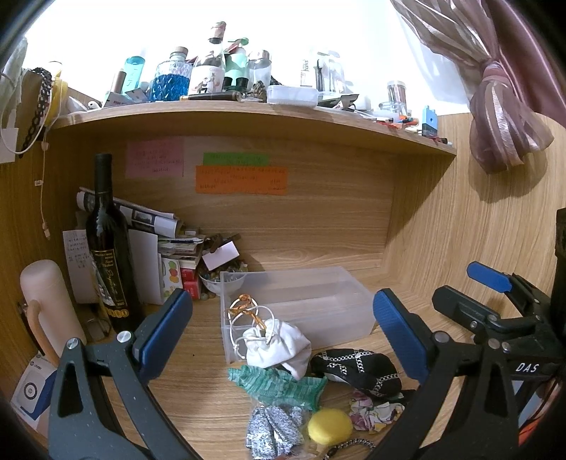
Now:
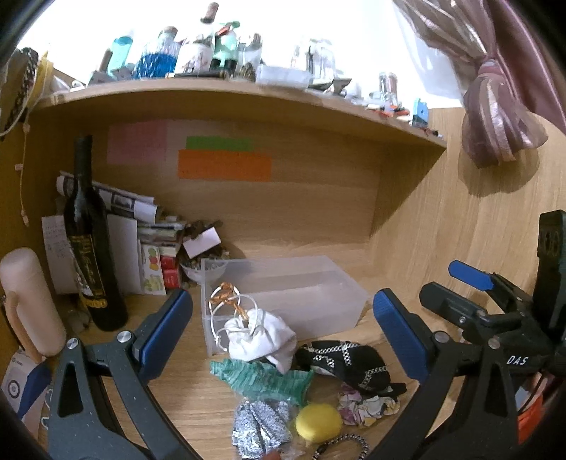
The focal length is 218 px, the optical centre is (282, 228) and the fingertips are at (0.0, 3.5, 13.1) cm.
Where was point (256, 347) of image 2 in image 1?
[272, 355]
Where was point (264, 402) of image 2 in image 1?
[279, 407]
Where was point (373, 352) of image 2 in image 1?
[385, 360]
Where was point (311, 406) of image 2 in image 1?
[322, 411]
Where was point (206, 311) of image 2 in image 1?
[225, 321]
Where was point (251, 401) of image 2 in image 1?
[266, 406]
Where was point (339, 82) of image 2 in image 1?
[348, 97]
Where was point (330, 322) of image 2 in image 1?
[345, 331]
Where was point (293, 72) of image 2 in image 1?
[303, 91]
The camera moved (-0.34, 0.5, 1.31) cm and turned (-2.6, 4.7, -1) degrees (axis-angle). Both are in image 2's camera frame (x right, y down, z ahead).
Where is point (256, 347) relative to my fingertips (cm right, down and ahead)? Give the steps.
In image 1: (272, 355)
Lens distortion: too large to triangulate
Depth: about 18.8 cm
Right of the camera: about -2.5 cm
Down from the camera: about 11.6 cm
From the fingertips = (right, down, depth) - fingertips = (-2.5, 11.6, 18.8) - (0.0, 3.5, 13.1) = (-2.5, 8.1, 5.7) cm
If I closed now, would that point be between the fingertips? no
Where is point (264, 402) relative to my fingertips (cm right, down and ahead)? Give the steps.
In image 1: (279, 407)
Lens distortion: too large to triangulate
Depth: about 17.4 cm
Right of the camera: about -1.9 cm
Down from the camera: about 18.2 cm
From the fingertips = (right, down, depth) - fingertips = (-1.9, 18.2, 17.4) - (0.0, 3.5, 13.1) = (-1.9, 14.7, 4.3) cm
If I closed now, would that point be between the fingertips? no
